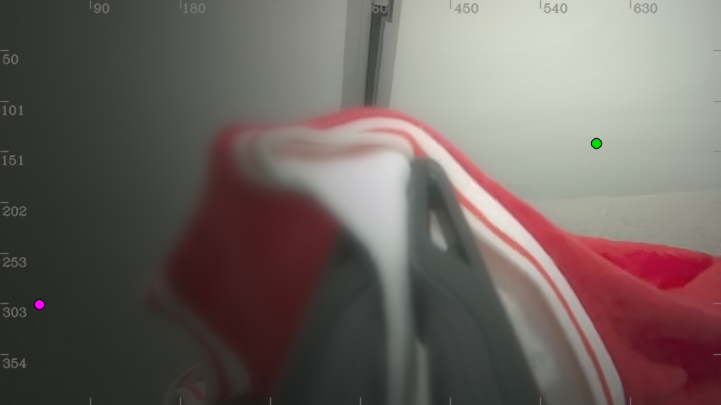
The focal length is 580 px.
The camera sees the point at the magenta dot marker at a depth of 38 centimeters.
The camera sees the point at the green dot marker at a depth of 83 centimeters.
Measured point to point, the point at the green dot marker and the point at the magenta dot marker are 73 centimeters apart.
